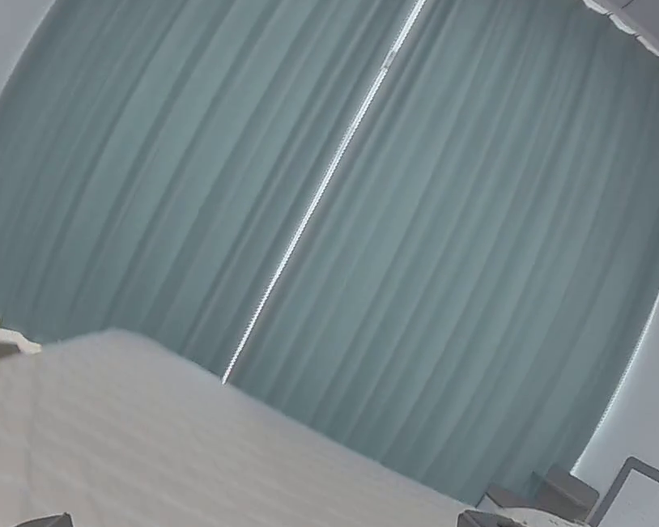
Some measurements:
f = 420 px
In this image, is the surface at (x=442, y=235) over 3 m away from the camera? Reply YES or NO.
NO
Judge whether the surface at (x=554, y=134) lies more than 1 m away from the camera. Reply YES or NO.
YES
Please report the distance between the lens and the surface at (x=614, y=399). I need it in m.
1.80 m
